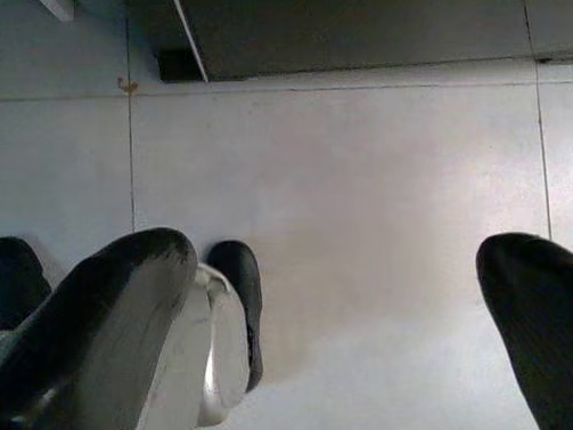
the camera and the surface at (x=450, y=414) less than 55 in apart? yes
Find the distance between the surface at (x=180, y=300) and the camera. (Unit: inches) 4.1
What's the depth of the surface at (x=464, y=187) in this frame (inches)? 24.8
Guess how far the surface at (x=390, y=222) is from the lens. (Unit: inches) 24.6
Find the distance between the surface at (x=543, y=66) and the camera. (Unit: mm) 647
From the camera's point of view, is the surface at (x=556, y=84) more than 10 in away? yes
